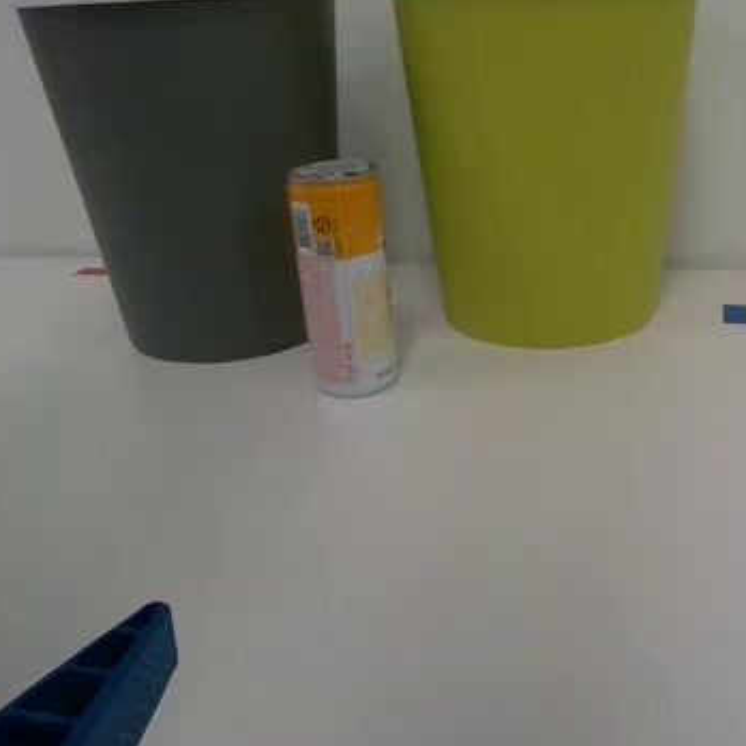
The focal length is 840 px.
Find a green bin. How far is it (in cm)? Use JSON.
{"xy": [547, 148], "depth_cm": 50.4}
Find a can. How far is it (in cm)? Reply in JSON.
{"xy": [344, 277], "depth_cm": 47.8}
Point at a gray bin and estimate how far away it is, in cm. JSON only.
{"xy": [187, 170], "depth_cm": 50.6}
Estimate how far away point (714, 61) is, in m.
0.639
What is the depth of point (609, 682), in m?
0.297
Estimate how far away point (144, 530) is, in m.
0.394
